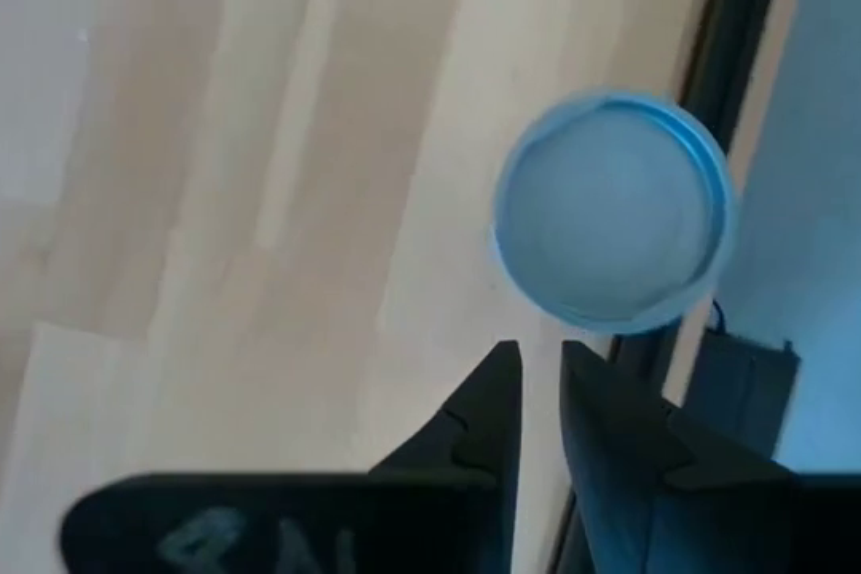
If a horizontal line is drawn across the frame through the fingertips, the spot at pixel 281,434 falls below it.
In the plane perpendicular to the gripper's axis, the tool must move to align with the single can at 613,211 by 2.4cm to the right and 2.5cm up.
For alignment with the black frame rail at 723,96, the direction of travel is right.
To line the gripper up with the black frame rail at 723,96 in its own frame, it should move 8.3cm to the right and 5.4cm up.
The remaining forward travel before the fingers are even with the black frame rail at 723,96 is 11.8cm.
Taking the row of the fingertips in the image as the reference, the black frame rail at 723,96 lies above it.
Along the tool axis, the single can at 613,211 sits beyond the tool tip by 4.2cm.
